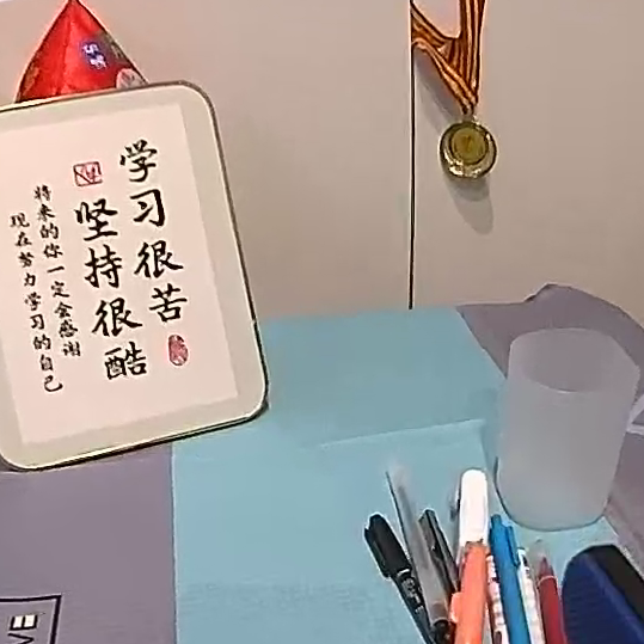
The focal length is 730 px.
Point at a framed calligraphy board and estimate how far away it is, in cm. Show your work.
Position in the image: (104, 271)
Edge pixels: (66, 98), (136, 445)
Size in the image = √((136 − 66)² + (445 − 98)²) = 354 px
True size ≈ 23.8 cm
Depth = focal length × true size / size in the image = 730 × 23.8 / 354 = 49.1 cm
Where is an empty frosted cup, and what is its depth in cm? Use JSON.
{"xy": [564, 430], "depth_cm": 35.8}
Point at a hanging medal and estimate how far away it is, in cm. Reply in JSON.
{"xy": [468, 146], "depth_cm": 73.6}
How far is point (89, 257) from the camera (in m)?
0.47
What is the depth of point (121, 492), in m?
0.44
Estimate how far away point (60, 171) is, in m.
0.46
